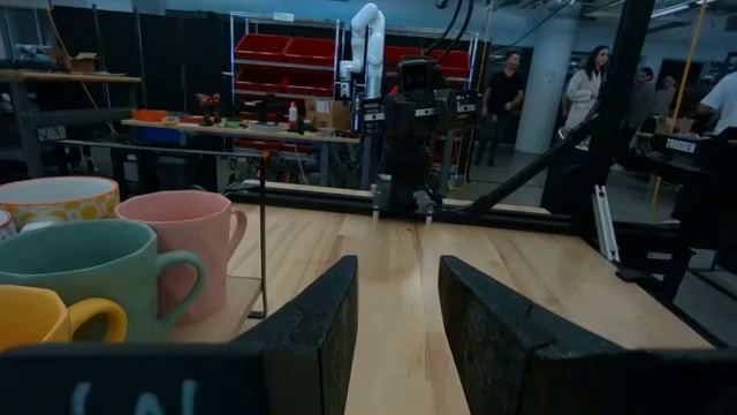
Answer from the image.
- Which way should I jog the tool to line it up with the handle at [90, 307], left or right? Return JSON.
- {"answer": "left"}
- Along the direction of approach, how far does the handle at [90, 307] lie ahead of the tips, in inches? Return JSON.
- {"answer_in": 2.8}
